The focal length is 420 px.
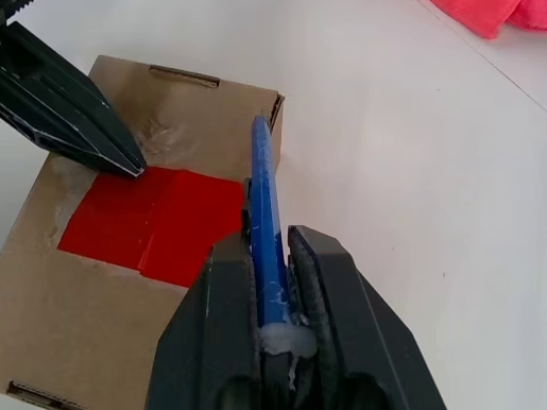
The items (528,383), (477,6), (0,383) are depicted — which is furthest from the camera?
(477,6)

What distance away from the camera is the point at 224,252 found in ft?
0.256

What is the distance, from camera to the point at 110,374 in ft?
0.426

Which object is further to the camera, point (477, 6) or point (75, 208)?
point (477, 6)

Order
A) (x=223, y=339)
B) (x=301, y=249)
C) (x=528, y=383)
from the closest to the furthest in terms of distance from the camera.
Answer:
(x=223, y=339), (x=301, y=249), (x=528, y=383)

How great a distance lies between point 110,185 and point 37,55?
54 mm

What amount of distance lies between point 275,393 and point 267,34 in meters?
0.255

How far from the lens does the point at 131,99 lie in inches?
6.97

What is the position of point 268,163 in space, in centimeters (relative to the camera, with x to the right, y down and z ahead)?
(-0.2, -1.1, 11.2)

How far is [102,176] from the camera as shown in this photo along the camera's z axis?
0.522 feet

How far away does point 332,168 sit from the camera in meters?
0.237

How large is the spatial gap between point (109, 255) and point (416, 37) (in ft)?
0.768

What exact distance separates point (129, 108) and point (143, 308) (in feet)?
0.282

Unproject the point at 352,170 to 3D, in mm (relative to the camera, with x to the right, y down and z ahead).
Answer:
(43, -19, 237)

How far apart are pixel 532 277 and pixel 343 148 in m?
0.116

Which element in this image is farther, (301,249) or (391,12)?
(391,12)

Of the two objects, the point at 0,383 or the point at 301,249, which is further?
the point at 0,383

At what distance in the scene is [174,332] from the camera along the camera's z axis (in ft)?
0.204

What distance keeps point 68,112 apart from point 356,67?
0.180 m

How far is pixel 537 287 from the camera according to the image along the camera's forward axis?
0.213 meters

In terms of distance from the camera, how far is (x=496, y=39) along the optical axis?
27.3 cm

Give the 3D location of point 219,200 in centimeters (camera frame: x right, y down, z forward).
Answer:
(-2.1, -0.2, 15.7)

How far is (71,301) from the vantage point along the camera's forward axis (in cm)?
14.0
